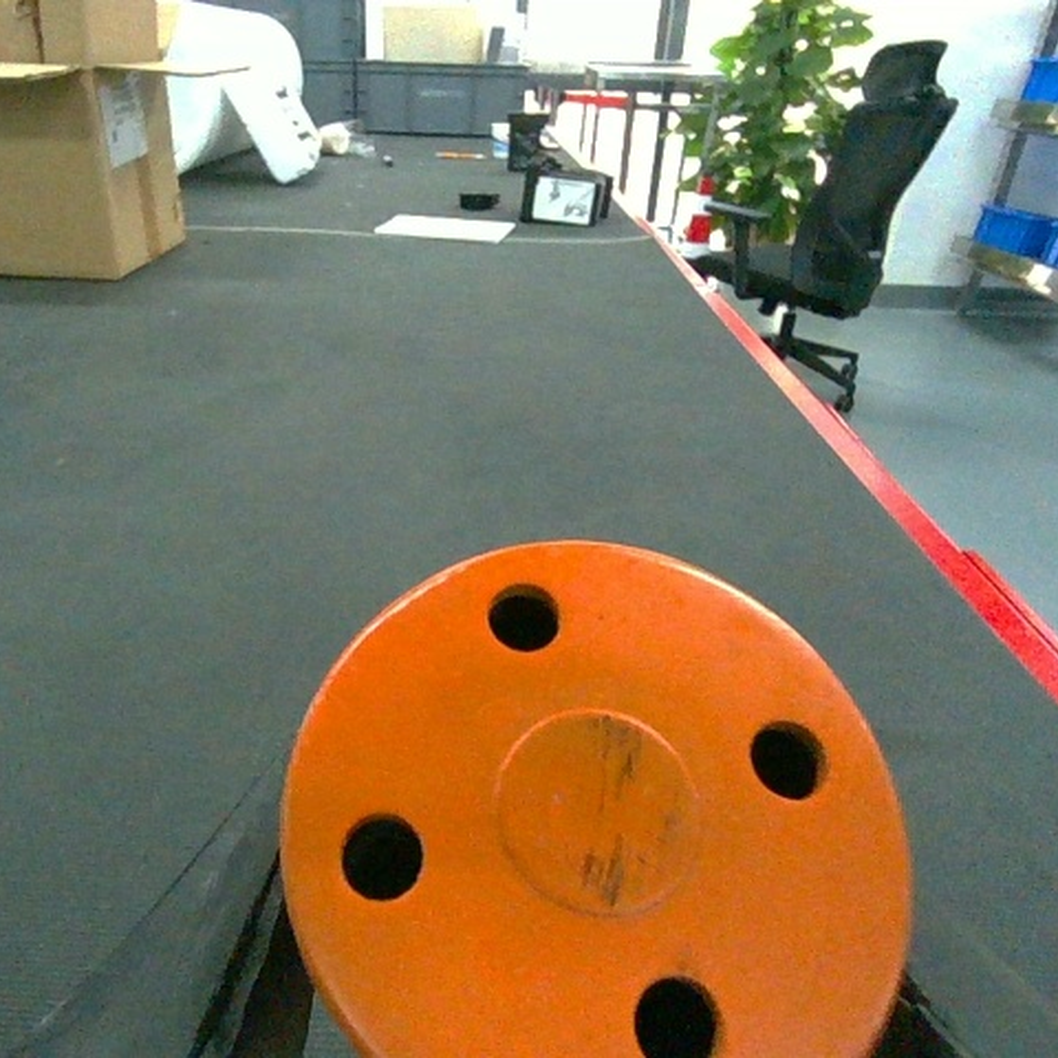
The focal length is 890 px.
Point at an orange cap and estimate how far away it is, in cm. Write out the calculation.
Location: (598, 805)
Endpoints: (285, 800), (895, 800)
Size in pixels = 895 − 285 = 610 px
Actual size ≈ 4.5 cm
Depth = focal length × actual size / size in pixels = 890 × 4.5 / 610 = 6.6 cm
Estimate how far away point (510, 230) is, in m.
1.490
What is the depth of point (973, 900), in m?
0.355
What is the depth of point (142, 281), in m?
1.157
